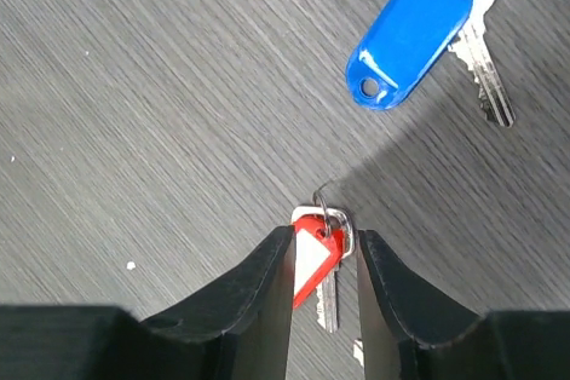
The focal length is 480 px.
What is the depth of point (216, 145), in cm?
18.4
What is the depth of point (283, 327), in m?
0.12
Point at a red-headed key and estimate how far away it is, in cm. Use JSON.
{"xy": [318, 249], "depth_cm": 17.5}
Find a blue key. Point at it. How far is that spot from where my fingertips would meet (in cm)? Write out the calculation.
Where the fingertips would meet: at (323, 237), depth ≈ 14.9 cm
Blue key: at (425, 13), depth ≈ 13.9 cm
Ahead = object depth − fingertip depth = 13.9 − 14.9 = -1.0 cm
Right of the fingertips ≈ 3.0 cm
Down from the fingertips ≈ -6.7 cm
Straight-line distance = √(ahead² + right² + down²) = √((-1.0)² + 3.0² + (-6.7)²) = 7.4 cm
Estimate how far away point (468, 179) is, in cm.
15.2
